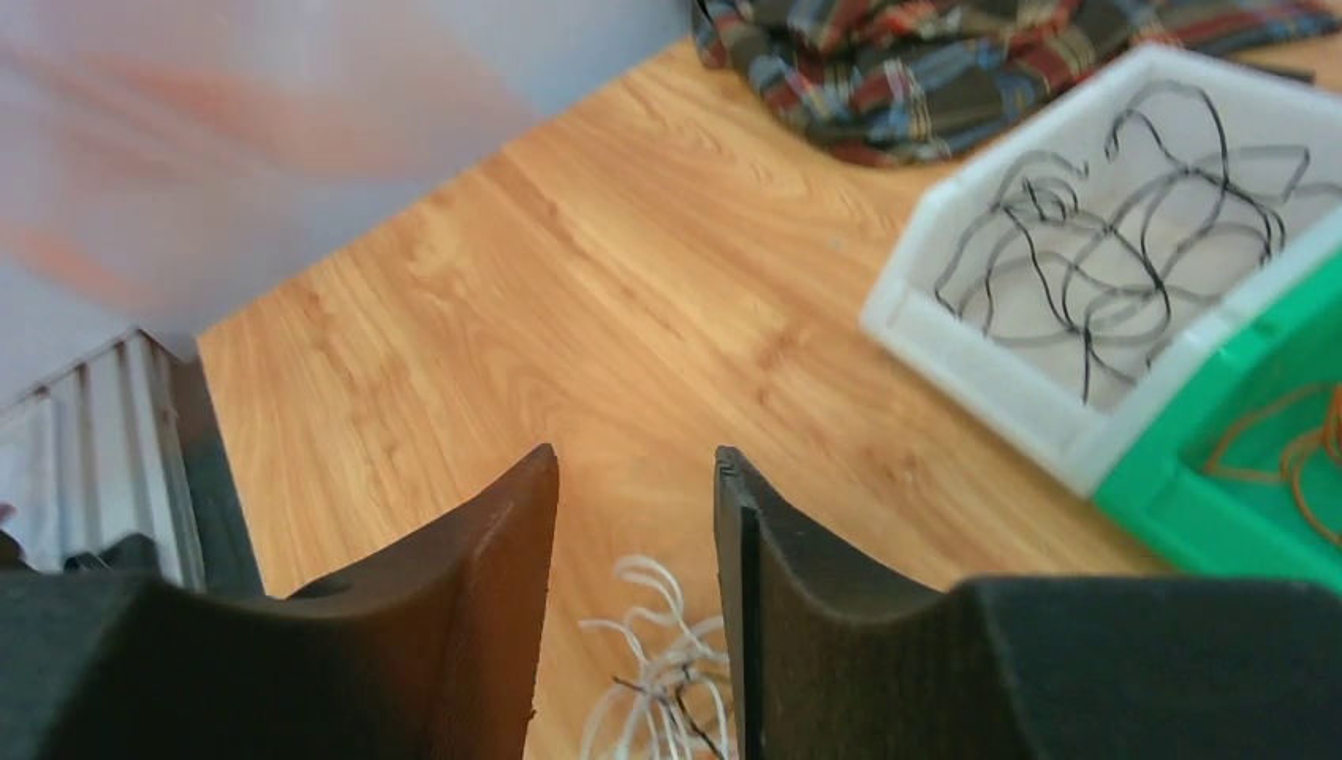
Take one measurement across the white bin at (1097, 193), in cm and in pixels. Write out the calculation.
True span ~ 18.8 cm
Edge pixels: (953, 398), (1273, 78)
Span in the image = sqrt((1273 - 953)**2 + (398 - 78)**2) = 453 px
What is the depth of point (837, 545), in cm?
9.2
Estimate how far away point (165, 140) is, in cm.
46.3
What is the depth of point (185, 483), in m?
0.415
